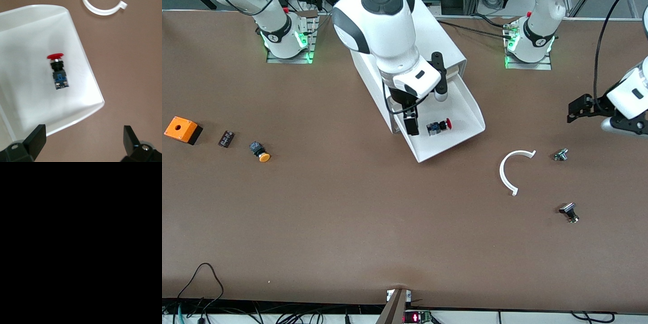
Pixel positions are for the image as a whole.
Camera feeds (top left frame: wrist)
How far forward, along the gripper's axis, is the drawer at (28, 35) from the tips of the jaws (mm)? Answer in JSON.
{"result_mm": 174}
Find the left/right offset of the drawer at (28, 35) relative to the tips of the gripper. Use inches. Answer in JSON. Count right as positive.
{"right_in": -5.8}
